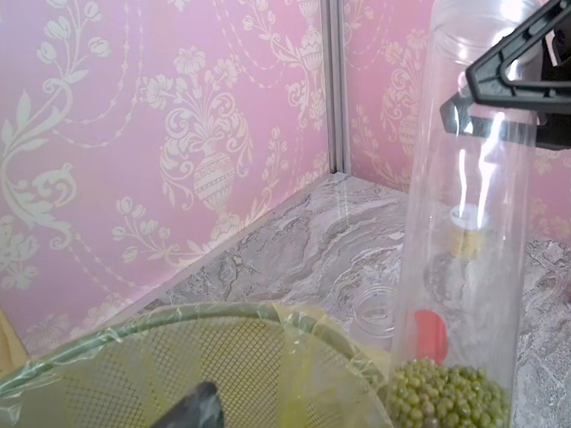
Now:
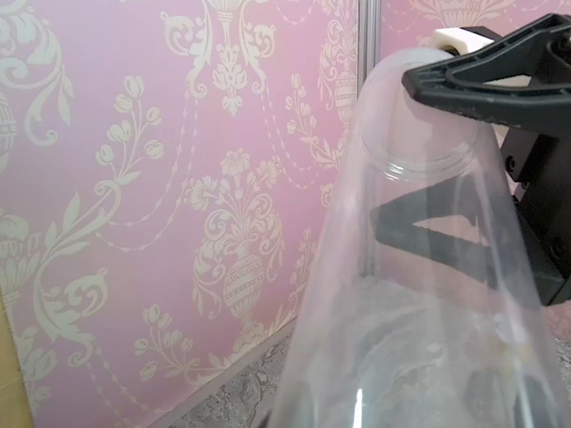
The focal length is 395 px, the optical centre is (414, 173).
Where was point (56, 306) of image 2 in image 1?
[27, 197]
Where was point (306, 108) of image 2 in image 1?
[262, 2]
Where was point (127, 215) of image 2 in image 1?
[83, 113]
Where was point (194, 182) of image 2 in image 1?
[147, 81]
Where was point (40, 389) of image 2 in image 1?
[28, 267]
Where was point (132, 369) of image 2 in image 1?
[113, 253]
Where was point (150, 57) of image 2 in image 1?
out of view
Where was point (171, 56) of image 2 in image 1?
out of view
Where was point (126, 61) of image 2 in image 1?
out of view
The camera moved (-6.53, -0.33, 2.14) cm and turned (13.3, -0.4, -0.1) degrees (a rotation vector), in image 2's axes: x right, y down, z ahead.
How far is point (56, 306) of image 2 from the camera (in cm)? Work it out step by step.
Same point in image 1: (27, 197)
Lens distortion: small, but non-square pixels can throw off triangulation
Depth ≈ 43.0 cm
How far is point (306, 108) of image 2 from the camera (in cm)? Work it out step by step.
Same point in image 1: (262, 2)
Lens distortion: small, but non-square pixels can throw off triangulation
Depth ≈ 72.5 cm
